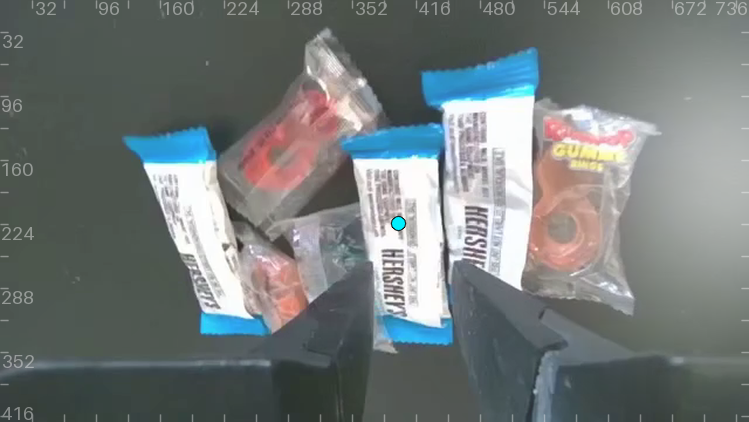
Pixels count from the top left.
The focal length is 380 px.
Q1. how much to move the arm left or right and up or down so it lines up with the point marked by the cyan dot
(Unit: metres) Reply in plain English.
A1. That's 0.005 metres to the left and 0.008 metres up.

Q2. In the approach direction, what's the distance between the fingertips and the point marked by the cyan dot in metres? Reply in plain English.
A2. Around 0.020 metres to go.

